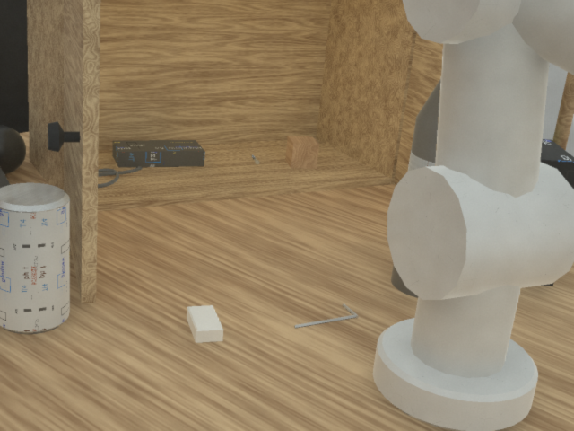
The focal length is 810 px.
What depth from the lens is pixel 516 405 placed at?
641mm

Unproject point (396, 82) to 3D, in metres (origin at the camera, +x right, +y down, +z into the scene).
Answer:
(0.162, -0.197, 1.192)

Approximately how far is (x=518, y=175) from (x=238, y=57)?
0.750m

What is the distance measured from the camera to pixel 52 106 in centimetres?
102.3

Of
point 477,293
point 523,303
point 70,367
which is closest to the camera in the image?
point 477,293

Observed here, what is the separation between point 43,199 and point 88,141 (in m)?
0.068

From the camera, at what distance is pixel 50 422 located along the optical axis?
60.1 cm

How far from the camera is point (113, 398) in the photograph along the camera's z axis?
0.637 metres

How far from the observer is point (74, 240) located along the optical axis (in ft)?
2.718

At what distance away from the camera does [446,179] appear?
1.952 ft

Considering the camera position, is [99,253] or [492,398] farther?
[99,253]

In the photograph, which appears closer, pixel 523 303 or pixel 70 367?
pixel 70 367

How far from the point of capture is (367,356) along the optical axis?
0.736m

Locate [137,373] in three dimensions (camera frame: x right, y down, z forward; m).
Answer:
(-0.125, 0.132, 0.674)

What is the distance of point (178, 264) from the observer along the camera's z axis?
88.4cm

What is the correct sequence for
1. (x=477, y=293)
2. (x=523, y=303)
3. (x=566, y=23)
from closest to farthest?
(x=566, y=23) → (x=477, y=293) → (x=523, y=303)

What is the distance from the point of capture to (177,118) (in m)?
1.260

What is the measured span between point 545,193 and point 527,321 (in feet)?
0.840

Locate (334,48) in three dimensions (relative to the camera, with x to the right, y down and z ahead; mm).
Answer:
(78, -275, 1327)

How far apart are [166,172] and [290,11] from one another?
350 mm

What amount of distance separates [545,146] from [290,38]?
524 mm

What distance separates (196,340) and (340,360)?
0.428 feet

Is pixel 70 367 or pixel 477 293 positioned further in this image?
pixel 70 367
